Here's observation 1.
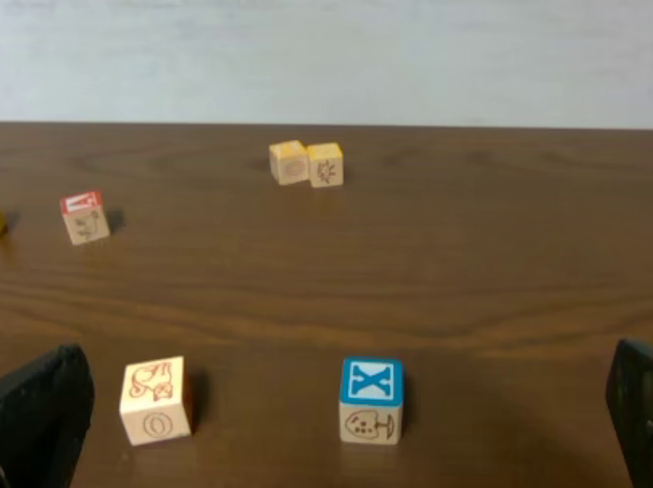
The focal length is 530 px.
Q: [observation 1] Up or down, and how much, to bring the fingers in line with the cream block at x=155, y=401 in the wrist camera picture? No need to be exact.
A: Estimate: 13 centimeters down.
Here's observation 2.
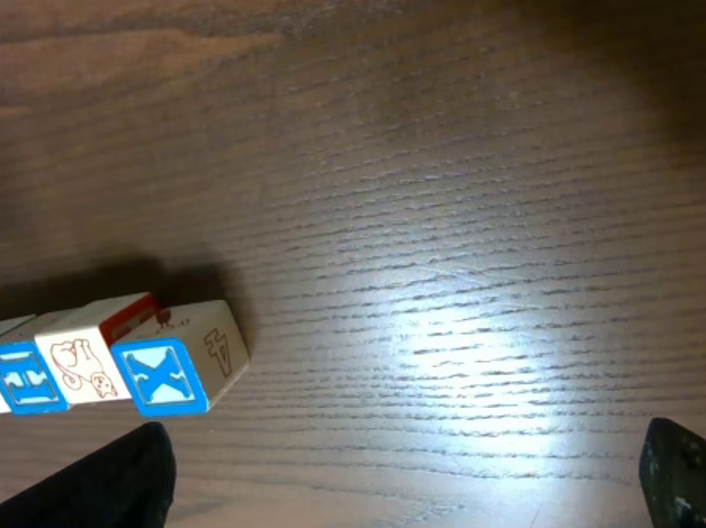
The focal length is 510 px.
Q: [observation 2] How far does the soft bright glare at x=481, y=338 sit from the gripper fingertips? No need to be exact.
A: Around 8 centimeters, I'd say.
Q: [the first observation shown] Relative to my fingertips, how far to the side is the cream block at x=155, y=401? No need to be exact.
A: Should be 9 centimeters to the left.
